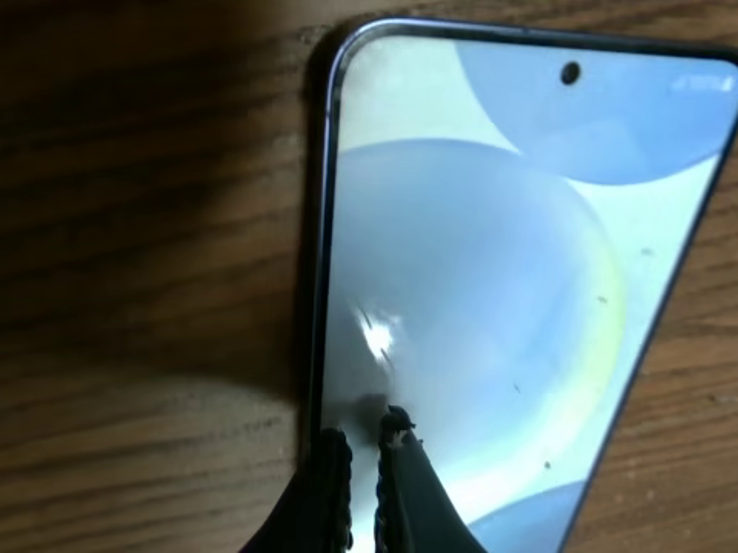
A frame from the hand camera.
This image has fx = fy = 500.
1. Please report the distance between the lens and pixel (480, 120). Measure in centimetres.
The camera is 7.6 cm from pixel (480, 120).
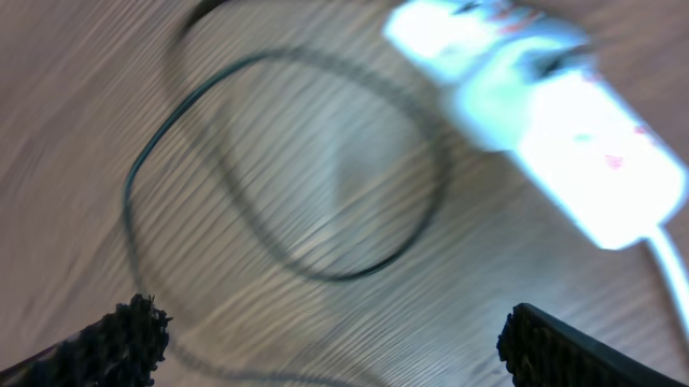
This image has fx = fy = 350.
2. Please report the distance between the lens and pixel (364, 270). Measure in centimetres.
The camera is 27.6 cm from pixel (364, 270).
